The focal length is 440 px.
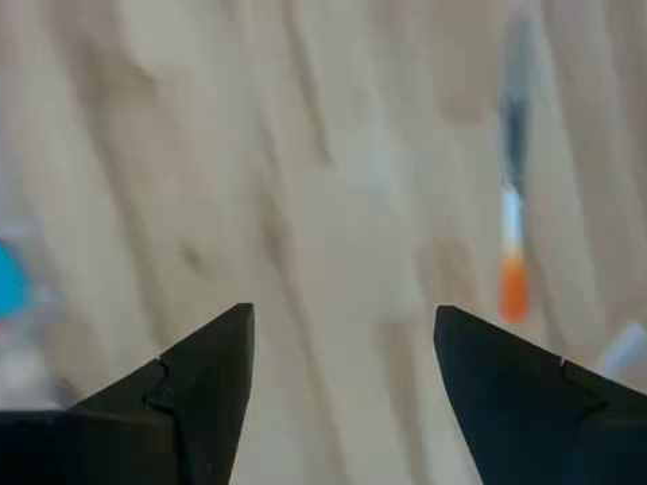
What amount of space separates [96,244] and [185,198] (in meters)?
0.08

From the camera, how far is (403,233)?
1.148 ft

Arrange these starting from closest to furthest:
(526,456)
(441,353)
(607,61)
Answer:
1. (526,456)
2. (441,353)
3. (607,61)

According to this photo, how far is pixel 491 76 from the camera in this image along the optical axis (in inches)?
13.48

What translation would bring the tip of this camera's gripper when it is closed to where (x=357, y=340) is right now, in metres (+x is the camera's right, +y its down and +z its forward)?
(0.022, 0.059, 0.246)

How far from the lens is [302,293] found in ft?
1.16

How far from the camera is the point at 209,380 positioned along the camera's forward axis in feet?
0.23

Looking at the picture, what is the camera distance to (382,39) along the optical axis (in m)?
0.34

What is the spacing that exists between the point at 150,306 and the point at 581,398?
0.34 m

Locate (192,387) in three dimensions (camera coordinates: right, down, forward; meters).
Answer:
(-0.020, 0.022, 0.064)

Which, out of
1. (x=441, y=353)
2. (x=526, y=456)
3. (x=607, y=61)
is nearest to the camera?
(x=526, y=456)

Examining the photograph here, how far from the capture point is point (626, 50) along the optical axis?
340 mm

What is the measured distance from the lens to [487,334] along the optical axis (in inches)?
3.44

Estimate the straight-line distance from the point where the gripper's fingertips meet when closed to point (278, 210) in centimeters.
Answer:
24.8

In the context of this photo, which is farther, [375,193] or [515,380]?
[375,193]

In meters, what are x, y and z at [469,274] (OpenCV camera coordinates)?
(0.116, 0.025, 0.352)

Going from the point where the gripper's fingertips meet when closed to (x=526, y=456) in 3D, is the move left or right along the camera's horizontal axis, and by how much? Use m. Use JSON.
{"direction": "right", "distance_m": 0.027}

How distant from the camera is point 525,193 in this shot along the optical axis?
13.67 inches

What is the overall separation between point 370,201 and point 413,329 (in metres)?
0.11

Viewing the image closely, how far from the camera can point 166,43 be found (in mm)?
343

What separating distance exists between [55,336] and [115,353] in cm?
5.3

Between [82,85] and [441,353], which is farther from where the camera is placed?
[82,85]

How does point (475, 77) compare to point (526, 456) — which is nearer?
point (526, 456)

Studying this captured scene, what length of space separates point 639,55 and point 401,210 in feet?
0.71

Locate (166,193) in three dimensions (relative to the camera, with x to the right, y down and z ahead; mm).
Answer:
(-128, -40, 349)

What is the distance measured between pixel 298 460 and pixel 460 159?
27.9 cm

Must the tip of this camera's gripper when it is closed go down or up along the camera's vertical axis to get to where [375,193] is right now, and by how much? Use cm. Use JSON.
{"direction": "up", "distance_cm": 5.9}
